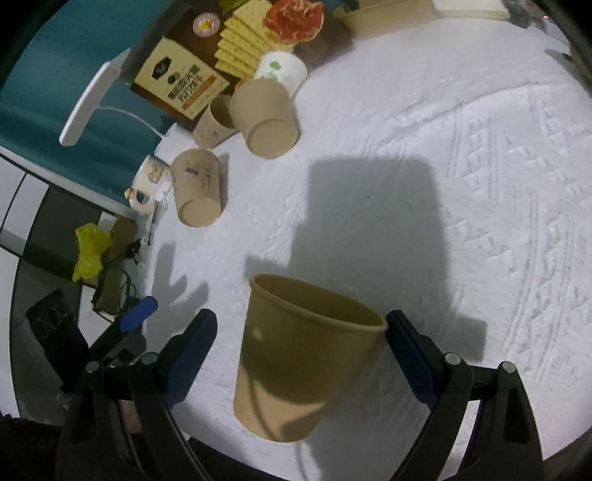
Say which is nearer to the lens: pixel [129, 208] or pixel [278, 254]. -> pixel [278, 254]
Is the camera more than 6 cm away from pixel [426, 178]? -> yes
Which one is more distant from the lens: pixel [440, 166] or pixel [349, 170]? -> pixel [349, 170]
